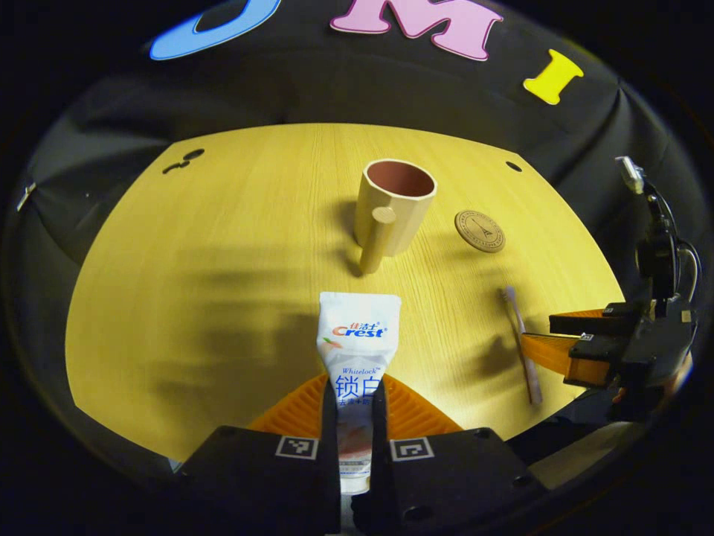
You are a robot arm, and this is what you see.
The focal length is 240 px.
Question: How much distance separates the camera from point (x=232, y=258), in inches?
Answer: ~10 in

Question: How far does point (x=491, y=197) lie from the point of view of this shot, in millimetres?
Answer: ~398 mm

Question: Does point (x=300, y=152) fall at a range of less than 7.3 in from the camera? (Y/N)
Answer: N

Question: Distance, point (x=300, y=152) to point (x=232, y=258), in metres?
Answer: ~0.28 m

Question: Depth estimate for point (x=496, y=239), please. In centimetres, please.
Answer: ~33 cm

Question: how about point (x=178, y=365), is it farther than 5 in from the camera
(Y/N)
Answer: Y

